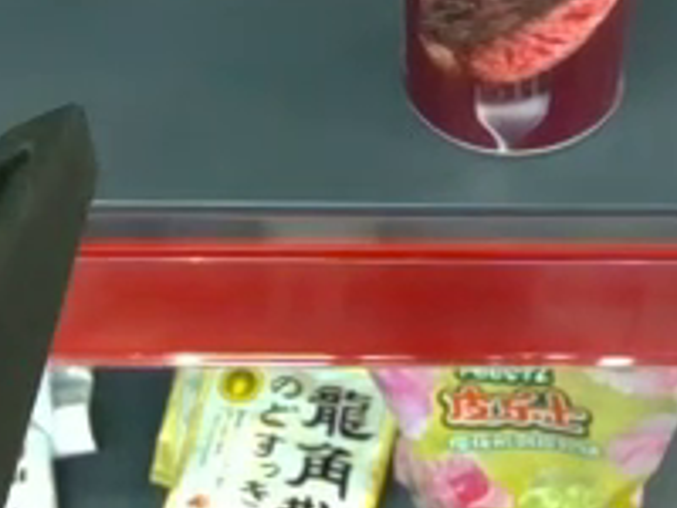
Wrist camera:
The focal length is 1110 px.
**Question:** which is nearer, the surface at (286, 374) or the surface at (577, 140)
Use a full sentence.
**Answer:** Weighing the surface at (286, 374) against the surface at (577, 140) for camera distance, the nearer is the surface at (577, 140).

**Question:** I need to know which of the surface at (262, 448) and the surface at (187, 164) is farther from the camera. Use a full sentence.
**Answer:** Of the surface at (262, 448) and the surface at (187, 164), the one with the larger depth is the surface at (262, 448).

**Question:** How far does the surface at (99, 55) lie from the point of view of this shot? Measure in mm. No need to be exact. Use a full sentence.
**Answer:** The distance from the camera to the surface at (99, 55) is 349 millimetres.

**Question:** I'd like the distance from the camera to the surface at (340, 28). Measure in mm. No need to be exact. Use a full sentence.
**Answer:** The range from the camera to the surface at (340, 28) is 349 millimetres.

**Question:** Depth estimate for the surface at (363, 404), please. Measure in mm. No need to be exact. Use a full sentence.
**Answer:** The camera depth at the surface at (363, 404) is 713 millimetres.

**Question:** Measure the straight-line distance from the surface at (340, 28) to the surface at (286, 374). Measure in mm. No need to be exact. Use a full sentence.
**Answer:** distance from the surface at (340, 28) to the surface at (286, 374) is roughly 407 millimetres

